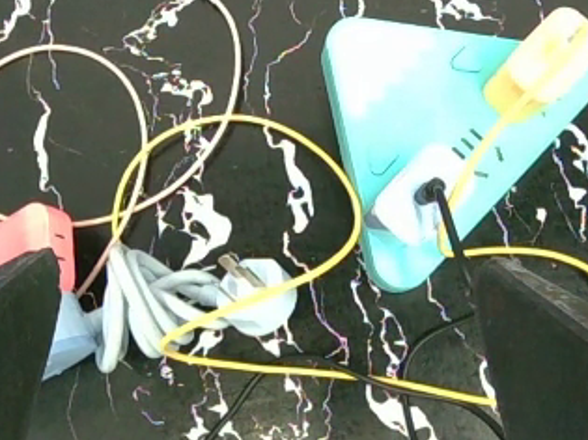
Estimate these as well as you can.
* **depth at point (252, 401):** 14 in
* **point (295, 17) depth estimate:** 16 in
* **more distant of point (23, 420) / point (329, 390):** Point (329, 390)
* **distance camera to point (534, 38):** 12 in
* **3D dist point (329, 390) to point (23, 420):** 10 in
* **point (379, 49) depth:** 14 in
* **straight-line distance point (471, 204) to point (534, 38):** 3 in
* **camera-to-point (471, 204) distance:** 13 in
